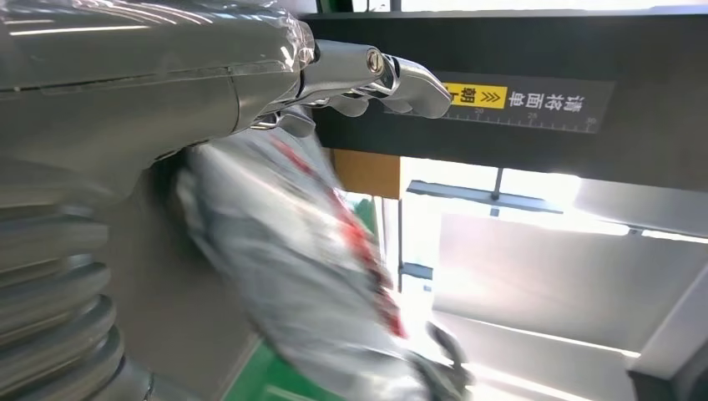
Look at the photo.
For this image, determine the depth of point 462,95. Reply in plain English.
Around 34.0 cm.
Less than 70 cm from the camera: is that where point 673,104 is? (yes/no)
yes
Find the depth of point 685,182. Reply in plain English.
It's roughly 30.5 cm from the lens.
Where along the depth axis is point 626,154, counting from the camera? Reply in plain English.
Close to 31.0 cm.
please estimate depth for point 695,151
Reply in plain English.
29.1 cm from the camera.
Need depth of point 654,56 from the camera. Reply in plain English.
Around 27.1 cm.
From the viewpoint of this shot, is point 440,27 under 14 cm away? (yes/no)
no
Distance of point 654,56 relative to point 695,151? Reply in plain English.
I'd say 8.8 cm.
